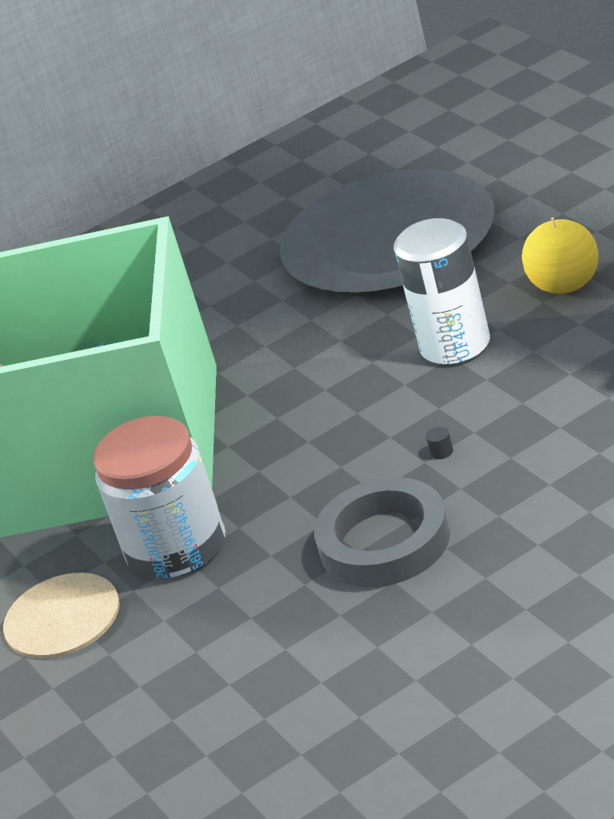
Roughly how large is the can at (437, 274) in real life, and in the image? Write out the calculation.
Actual size ≈ 13.4 cm
Opposite edges: (424, 220), (460, 363)
Apparent size = √((460 − 424)² + (363 − 220)²) = 147 px
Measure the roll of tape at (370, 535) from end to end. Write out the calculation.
Actual size ≈ 10.8 cm
Opposite edges: (319, 551), (445, 513)
Apparent size = √((445 − 319)² + (551 − 513)²) = 132 px
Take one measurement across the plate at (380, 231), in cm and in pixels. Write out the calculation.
Actual size ≈ 21.8 cm
Opposite edges: (280, 257), (493, 203)
Apparent size = √((493 − 280)² + (257 − 203)²) = 220 px
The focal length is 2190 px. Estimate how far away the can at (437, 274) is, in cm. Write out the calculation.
Distance from the camera = focal length × actual size / apparent size = 2190 × 13.4 / 147 = 199.6 cm
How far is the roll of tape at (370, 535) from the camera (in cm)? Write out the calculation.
Distance from the camera = focal length × actual size / apparent size = 2190 × 10.8 / 132 = 179.2 cm
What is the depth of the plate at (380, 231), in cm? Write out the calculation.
Distance from the camera = focal length × actual size / apparent size = 2190 × 21.8 / 220 = 217.0 cm
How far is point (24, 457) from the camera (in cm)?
189.7
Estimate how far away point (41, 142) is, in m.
2.485
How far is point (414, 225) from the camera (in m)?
1.969
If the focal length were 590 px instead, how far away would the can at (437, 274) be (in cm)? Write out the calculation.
Distance from the camera = focal length × actual size / apparent size = 590 × 13.4 / 147 = 53.8 cm
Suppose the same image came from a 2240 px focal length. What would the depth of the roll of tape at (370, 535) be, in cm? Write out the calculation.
Distance from the camera = focal length × actual size / apparent size = 2240 × 10.8 / 132 = 183.3 cm
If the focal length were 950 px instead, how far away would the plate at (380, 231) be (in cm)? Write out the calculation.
Distance from the camera = focal length × actual size / apparent size = 950 × 21.8 / 220 = 94.1 cm
